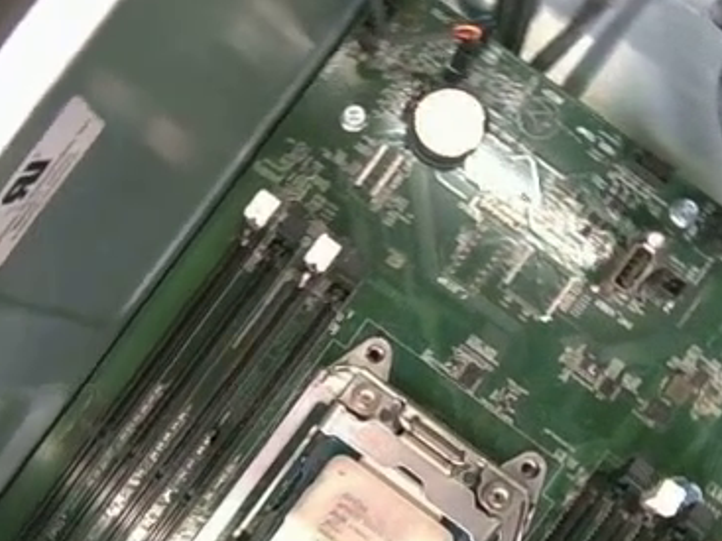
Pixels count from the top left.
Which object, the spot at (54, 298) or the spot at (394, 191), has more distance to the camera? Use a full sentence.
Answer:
Looking at the spot at (54, 298) and the spot at (394, 191), the one further back is the spot at (394, 191).
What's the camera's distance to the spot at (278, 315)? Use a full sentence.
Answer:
In camera coordinates, the spot at (278, 315) has a depth of 22.3 centimeters.
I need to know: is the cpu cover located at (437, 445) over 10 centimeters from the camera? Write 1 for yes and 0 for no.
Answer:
1
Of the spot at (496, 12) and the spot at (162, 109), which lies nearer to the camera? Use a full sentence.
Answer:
Between the spot at (496, 12) and the spot at (162, 109), the one that comes first in depth is the spot at (162, 109).
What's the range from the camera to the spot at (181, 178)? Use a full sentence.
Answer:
The camera depth at the spot at (181, 178) is 18.7 centimeters.
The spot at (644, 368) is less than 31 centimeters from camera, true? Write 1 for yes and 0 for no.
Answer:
1
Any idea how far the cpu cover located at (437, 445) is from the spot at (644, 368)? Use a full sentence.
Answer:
A straight line from the cpu cover located at (437, 445) to the spot at (644, 368) would be 6.6 centimeters long.
